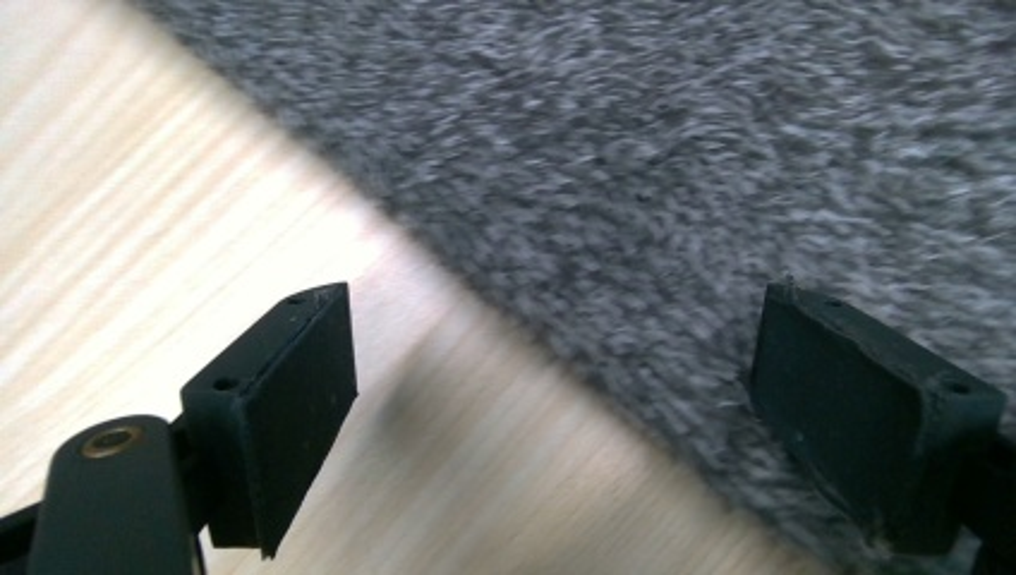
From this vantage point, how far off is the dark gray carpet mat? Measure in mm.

117 millimeters

